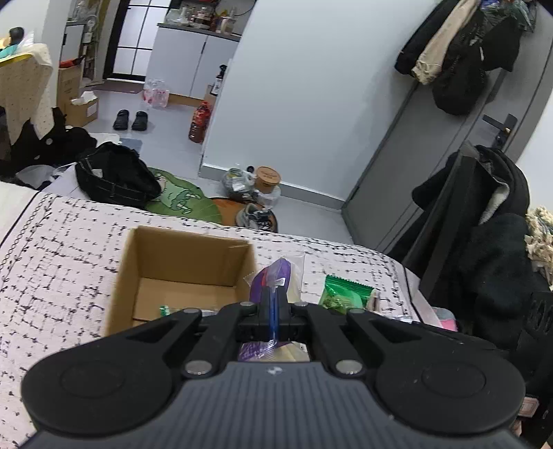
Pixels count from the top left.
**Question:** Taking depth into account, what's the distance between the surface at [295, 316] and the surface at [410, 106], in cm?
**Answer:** Approx. 141.1 centimeters

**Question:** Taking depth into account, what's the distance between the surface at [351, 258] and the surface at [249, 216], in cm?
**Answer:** Approx. 64.5 centimeters

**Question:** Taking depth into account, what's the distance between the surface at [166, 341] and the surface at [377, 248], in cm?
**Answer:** Approx. 129.3 centimeters

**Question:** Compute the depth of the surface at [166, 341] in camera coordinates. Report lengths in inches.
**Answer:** Approx. 2.7 inches

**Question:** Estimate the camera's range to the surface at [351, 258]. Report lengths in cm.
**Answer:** Approx. 50.4 centimeters

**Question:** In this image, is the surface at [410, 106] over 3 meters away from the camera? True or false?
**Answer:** False

